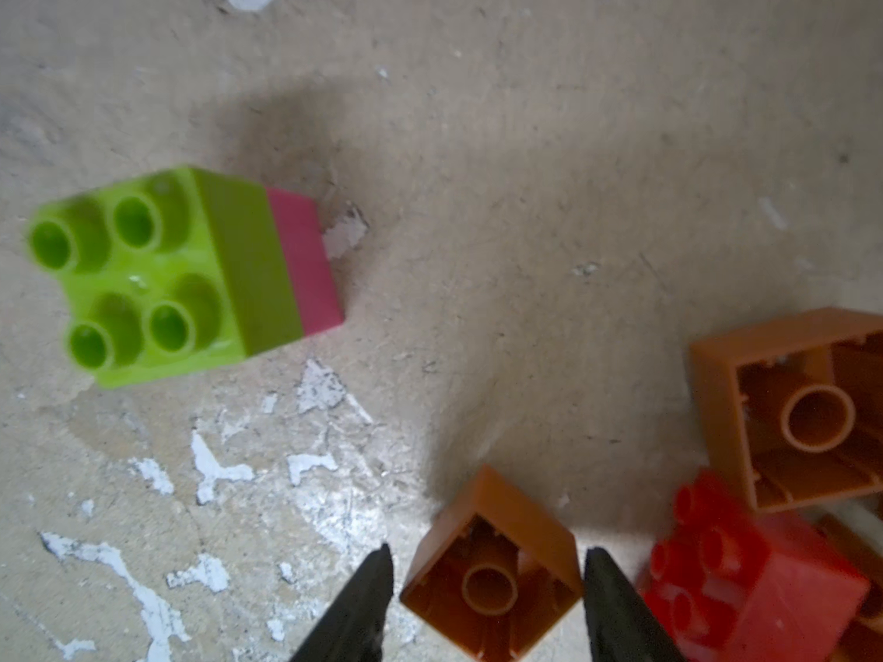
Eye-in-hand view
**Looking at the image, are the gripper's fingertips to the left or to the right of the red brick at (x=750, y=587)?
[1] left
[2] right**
1

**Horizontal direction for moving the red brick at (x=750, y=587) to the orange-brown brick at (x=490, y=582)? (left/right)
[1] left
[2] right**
1

